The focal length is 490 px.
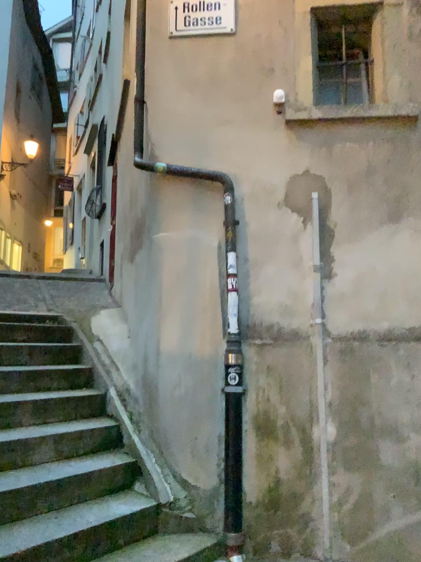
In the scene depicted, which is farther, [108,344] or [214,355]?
[108,344]

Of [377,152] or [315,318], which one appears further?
[377,152]

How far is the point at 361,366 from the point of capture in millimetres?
3089

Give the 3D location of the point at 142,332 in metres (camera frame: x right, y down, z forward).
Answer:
(-0.49, 0.37, 3.54)

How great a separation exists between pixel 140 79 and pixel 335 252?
197 centimetres

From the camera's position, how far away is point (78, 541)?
2502mm

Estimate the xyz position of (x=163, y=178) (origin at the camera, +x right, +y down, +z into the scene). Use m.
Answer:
(-0.34, -0.75, 3.57)

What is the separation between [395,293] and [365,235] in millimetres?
432

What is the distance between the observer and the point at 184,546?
2729 mm

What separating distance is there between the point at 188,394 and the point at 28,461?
104 cm

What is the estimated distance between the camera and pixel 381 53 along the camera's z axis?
3551 millimetres

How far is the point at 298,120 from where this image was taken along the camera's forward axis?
3.47 metres

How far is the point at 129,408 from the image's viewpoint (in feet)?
12.1

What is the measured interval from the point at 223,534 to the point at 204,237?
1.88 meters

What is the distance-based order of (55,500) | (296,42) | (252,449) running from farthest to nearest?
1. (296,42)
2. (252,449)
3. (55,500)

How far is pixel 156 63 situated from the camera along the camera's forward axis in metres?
3.68

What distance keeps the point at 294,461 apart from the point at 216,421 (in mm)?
528

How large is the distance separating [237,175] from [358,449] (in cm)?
197

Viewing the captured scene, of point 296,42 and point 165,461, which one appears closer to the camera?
point 165,461

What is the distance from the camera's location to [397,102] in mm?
3450

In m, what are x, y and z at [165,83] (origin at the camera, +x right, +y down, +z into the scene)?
(-0.33, -1.47, 3.64)

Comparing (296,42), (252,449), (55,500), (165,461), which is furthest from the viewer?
(296,42)

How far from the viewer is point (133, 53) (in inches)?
150
